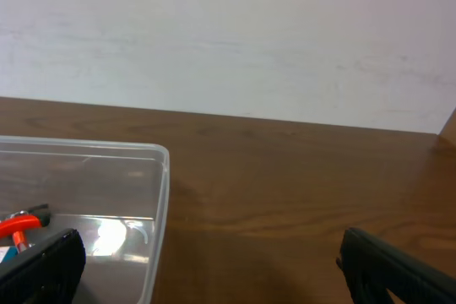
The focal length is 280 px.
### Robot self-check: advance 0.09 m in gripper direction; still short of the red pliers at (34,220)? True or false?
True.

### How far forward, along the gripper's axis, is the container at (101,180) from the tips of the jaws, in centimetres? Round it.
Roughly 19 cm.

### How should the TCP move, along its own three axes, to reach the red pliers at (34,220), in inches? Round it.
7 in to the left, 4 in down, 6 in forward.

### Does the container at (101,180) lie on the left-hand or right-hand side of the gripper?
Left.

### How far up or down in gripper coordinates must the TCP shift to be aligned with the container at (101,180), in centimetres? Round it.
8 cm down.

